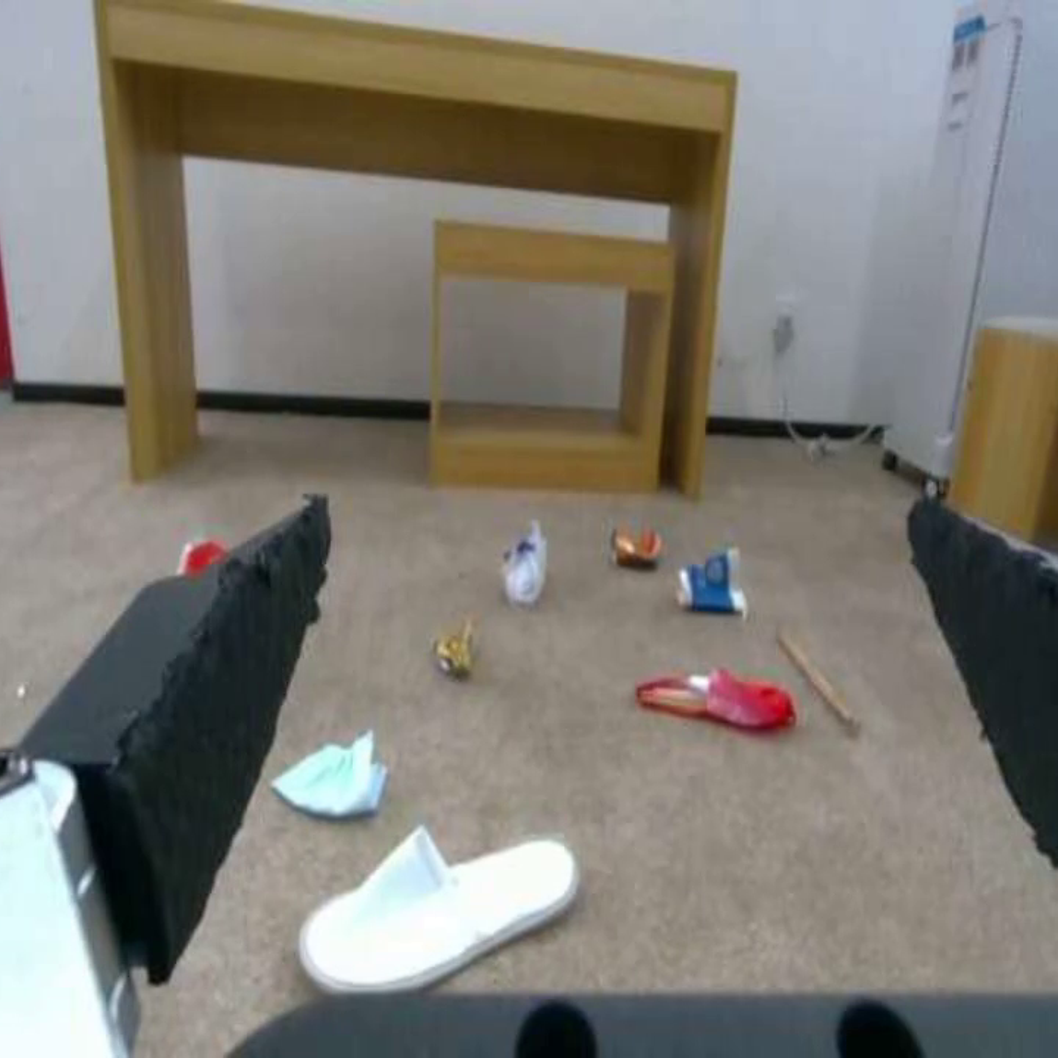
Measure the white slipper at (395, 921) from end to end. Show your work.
Actual span ≈ 24.5 cm
Endpoints: (305, 971), (547, 840)
Span in the image = √((547 − 305)² + (971 − 840)²) = 275 px
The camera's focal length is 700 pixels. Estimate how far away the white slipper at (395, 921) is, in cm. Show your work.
Depth = focal length × actual span ÷ span in the image = 700 × 24.5 ÷ 275 = 62.4 cm
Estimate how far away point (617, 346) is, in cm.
230.4
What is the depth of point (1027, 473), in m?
1.590
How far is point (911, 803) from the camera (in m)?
0.870
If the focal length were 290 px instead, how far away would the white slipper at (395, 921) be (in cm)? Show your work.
Depth = focal length × actual span ÷ span in the image = 290 × 24.5 ÷ 275 = 25.8 cm
